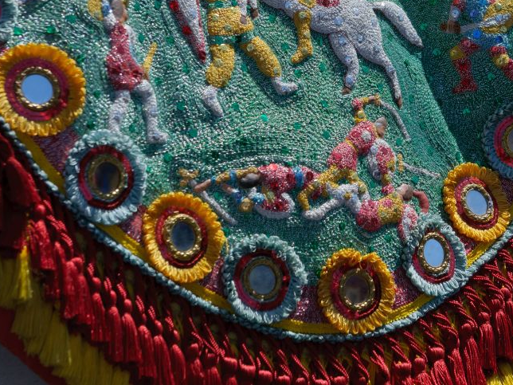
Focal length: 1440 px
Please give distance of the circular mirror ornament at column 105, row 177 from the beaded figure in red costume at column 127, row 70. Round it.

about 3 inches

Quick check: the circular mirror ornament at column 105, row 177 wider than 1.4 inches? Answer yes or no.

yes

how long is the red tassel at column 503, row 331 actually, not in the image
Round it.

about 2 inches

